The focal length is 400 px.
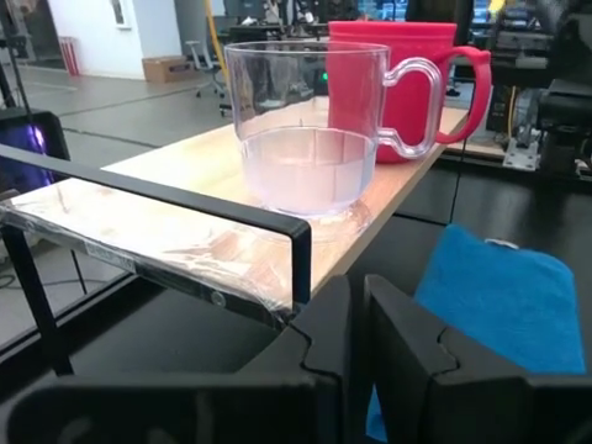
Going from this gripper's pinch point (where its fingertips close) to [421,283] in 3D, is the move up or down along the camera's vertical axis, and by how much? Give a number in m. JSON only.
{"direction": "down", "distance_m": 0.040}

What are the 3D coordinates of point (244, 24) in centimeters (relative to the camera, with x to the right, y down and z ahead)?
(-56.3, -220.3, 449.0)

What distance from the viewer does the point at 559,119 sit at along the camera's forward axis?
0.592m

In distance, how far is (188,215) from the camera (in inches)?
8.54

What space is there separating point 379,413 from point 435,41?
0.243m

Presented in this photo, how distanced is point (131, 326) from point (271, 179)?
10.06 inches

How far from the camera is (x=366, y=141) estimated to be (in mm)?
177

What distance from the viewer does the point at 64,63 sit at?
598.3cm

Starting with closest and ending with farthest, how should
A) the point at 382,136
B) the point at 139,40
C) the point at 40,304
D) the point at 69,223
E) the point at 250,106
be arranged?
the point at 250,106 → the point at 382,136 → the point at 69,223 → the point at 40,304 → the point at 139,40

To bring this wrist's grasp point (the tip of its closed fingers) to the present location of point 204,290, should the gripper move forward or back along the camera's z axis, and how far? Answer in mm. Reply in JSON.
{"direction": "forward", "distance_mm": 57}

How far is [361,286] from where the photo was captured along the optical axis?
399 millimetres

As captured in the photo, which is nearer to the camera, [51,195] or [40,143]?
[51,195]

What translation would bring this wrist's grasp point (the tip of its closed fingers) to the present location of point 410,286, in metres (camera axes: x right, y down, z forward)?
(0.098, 0.045, 0.288)

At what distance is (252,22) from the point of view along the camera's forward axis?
4.516 m

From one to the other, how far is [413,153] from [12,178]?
0.221 meters

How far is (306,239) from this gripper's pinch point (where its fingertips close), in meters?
0.033

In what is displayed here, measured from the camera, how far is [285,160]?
170 millimetres

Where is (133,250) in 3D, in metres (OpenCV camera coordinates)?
(-0.074, 0.013, 0.187)

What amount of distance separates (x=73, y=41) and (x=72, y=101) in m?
1.541

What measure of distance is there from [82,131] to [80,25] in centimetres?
265.2

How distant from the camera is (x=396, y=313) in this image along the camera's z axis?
3.10 inches

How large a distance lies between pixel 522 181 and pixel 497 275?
31.0cm

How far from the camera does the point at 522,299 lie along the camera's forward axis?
0.360 metres

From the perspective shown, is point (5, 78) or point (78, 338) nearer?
point (78, 338)

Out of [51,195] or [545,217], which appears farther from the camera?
[545,217]

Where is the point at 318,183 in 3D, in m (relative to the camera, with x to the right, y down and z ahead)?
(0.010, -0.017, 0.175)

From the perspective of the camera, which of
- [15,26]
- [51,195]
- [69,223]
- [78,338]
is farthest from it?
[15,26]
